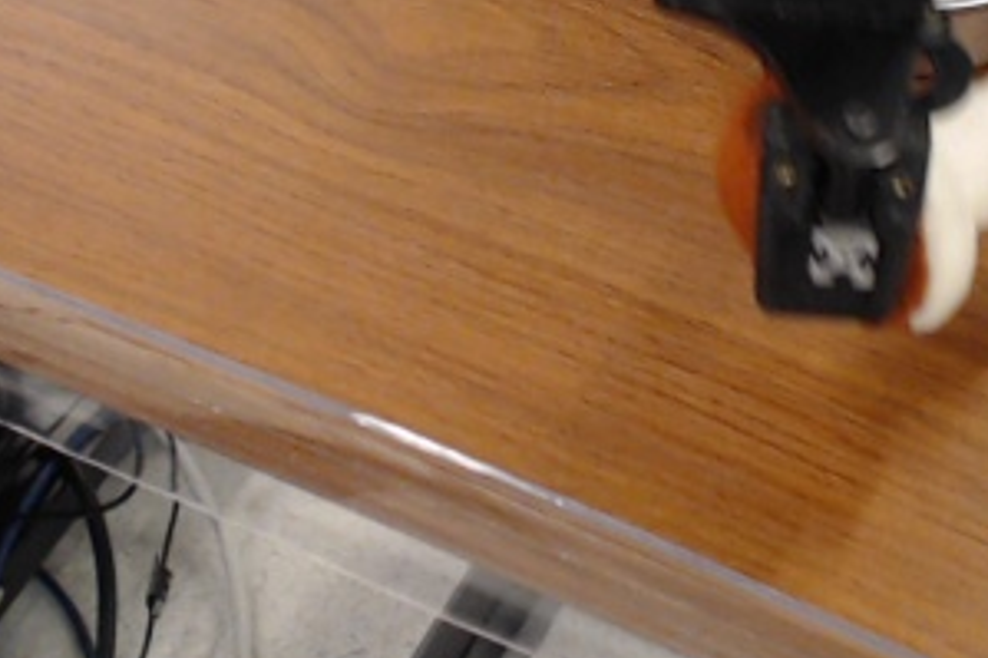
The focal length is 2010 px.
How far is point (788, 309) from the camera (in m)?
0.372
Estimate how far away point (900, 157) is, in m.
0.336
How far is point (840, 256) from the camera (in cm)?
32.7
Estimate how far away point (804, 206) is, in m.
0.344
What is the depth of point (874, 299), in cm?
36.4
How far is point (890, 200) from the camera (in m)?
0.342
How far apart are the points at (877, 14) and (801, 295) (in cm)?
6.1
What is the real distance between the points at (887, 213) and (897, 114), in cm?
3.2
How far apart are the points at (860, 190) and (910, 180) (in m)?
0.021
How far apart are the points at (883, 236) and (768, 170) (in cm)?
3.1
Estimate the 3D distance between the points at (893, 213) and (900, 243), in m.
0.007
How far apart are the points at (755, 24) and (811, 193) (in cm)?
3.1
